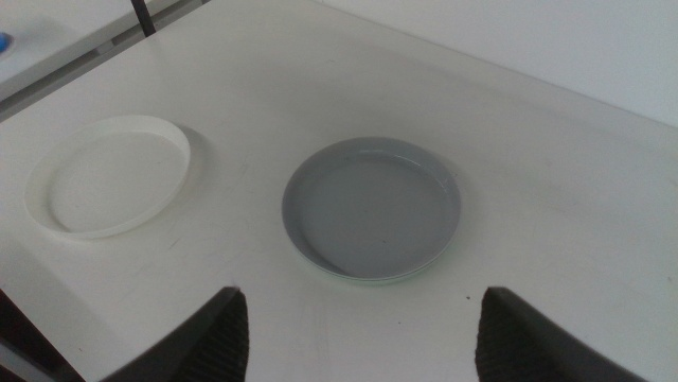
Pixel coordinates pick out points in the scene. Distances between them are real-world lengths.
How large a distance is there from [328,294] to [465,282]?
129mm

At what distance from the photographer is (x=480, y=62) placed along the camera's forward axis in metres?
0.648

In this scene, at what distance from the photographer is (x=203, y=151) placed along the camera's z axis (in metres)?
0.593

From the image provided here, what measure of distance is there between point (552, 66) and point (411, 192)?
0.274m

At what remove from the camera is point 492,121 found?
1.891ft

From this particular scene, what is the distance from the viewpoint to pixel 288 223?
494mm

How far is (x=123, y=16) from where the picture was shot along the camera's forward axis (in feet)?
2.678

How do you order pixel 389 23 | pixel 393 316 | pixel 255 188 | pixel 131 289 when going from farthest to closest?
pixel 389 23 → pixel 255 188 → pixel 131 289 → pixel 393 316

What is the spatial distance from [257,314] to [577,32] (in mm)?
495

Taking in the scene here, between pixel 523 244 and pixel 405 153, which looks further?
pixel 405 153

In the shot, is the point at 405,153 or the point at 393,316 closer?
the point at 393,316

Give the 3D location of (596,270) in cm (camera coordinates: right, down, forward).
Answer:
(24.0, 7.5, 44.9)

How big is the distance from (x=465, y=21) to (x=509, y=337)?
639mm

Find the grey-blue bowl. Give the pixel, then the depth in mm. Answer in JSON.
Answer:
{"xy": [370, 207], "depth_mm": 511}

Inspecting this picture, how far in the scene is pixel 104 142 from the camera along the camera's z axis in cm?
62.0

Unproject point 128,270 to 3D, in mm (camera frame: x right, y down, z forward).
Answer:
(-216, 82, 495)

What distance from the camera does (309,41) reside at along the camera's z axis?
0.713m

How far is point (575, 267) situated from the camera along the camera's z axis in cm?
45.2
